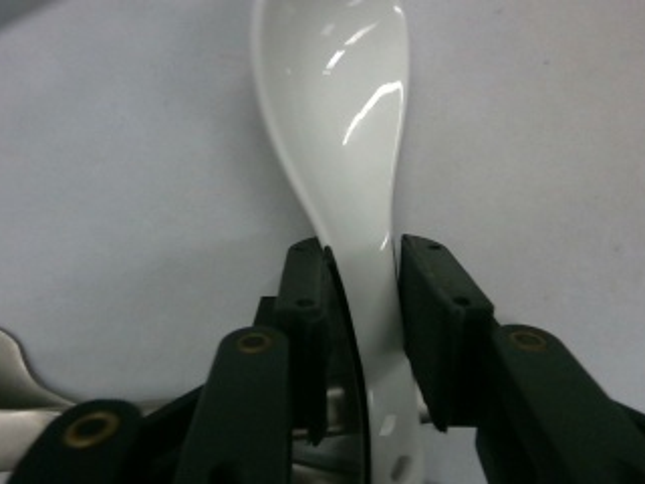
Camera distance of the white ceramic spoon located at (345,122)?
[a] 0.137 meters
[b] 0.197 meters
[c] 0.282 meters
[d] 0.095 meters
[d]
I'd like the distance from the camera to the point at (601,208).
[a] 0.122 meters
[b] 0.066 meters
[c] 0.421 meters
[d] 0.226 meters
[a]
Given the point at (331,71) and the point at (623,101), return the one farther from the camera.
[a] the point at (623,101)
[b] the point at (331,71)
[a]
